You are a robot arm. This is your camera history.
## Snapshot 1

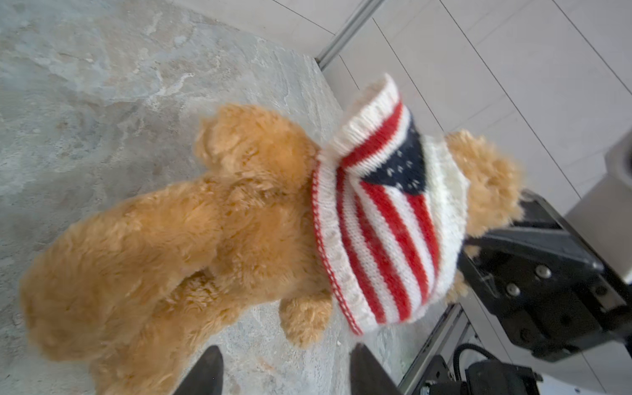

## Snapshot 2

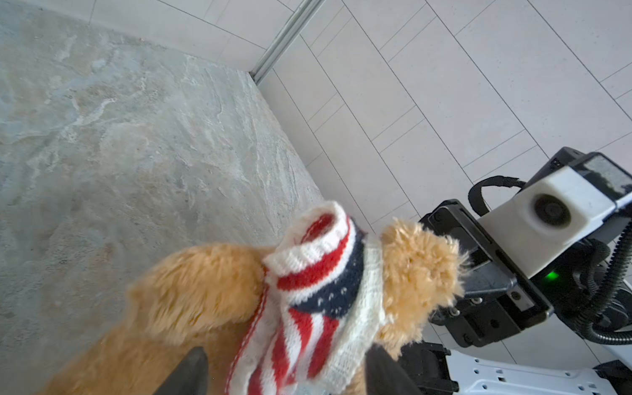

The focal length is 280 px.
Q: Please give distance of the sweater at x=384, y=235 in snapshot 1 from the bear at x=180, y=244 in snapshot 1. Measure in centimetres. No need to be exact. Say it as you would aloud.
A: Nine centimetres.
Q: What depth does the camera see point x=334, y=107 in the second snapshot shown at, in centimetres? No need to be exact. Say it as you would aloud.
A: Eighty centimetres.
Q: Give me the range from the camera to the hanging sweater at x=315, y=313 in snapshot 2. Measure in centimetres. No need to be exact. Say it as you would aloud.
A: Thirteen centimetres.
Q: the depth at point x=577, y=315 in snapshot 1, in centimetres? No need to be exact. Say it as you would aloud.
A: Nineteen centimetres.
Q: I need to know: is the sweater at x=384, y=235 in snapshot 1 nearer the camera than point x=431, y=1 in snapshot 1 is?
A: Yep.
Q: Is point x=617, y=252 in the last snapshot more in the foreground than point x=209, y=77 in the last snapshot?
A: Yep.
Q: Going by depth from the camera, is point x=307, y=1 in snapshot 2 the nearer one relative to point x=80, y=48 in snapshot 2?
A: Nope.
